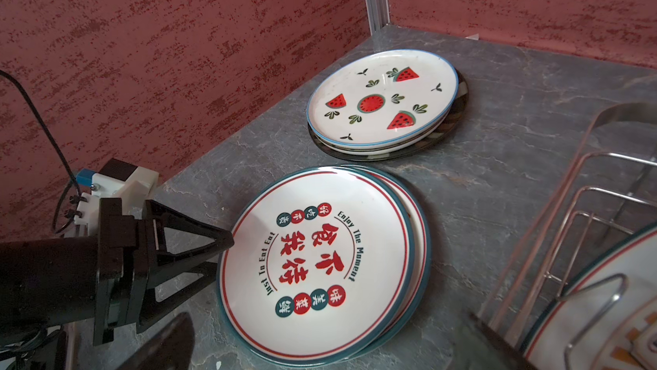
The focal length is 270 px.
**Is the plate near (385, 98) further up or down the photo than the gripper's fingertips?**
up

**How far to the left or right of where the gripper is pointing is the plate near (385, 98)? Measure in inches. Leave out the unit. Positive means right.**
3.9

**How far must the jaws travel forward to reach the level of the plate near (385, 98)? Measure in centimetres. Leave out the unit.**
32.4

